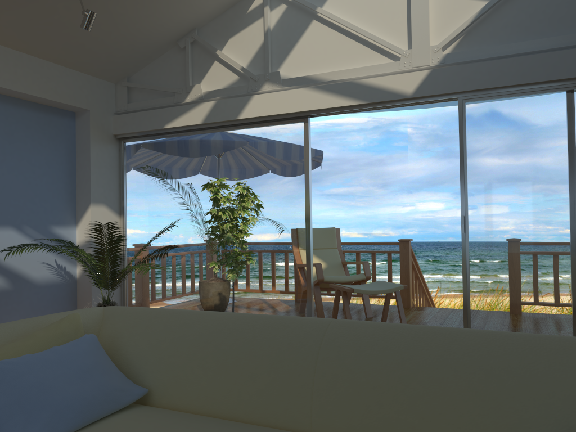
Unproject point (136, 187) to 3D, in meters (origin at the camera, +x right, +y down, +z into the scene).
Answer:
(-1.60, -0.31, 5.28)

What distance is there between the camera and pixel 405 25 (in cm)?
406

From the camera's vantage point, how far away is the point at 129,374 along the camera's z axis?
1.98 metres

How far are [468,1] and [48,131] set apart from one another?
3900 mm

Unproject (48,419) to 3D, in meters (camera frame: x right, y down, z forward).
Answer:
(-0.73, 0.62, 1.53)

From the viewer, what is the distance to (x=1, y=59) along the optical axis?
416cm

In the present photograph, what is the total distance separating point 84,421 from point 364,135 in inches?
380

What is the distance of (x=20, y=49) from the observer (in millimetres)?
4291

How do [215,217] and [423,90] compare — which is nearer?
[423,90]

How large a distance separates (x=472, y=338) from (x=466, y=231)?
7.76 ft

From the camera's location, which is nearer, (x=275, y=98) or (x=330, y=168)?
(x=275, y=98)

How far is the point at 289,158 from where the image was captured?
4517 mm

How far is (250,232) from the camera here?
4.68 meters

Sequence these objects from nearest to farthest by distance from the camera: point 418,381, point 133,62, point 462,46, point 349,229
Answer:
point 418,381 → point 462,46 → point 133,62 → point 349,229

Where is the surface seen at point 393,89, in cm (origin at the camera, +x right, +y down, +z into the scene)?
(84, -102, 399)

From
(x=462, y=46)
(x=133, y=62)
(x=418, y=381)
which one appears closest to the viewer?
(x=418, y=381)

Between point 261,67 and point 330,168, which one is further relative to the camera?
point 330,168

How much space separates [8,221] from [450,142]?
8.33 m

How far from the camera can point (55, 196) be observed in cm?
484

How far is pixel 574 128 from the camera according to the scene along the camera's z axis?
11.5 feet

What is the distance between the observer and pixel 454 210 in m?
10.1

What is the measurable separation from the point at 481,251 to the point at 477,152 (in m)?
0.75

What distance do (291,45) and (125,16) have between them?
1472mm
